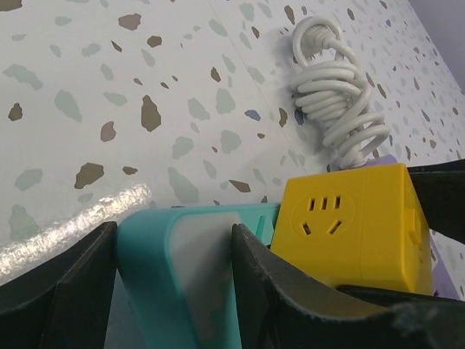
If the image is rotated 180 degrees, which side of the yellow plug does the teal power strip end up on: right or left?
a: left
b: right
b
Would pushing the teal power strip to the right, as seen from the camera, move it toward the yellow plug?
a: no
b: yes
b
